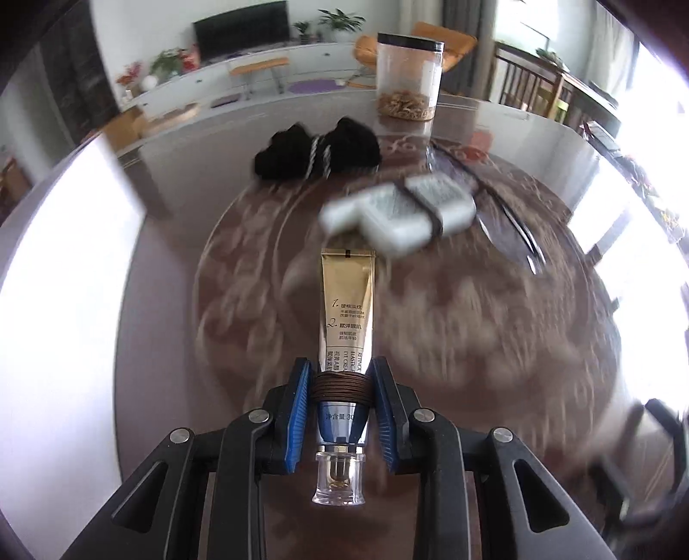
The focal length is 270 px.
**Question:** Pixel 333,275 to the tube at pixel 347,319, how far?
**Answer:** 0.7 inches

**Question:** Depth-wise, pixel 324,421 or pixel 134,170: which comes first?
**Answer:** pixel 324,421

**Question:** please estimate depth for pixel 446,302
**Answer:** 5.3 inches

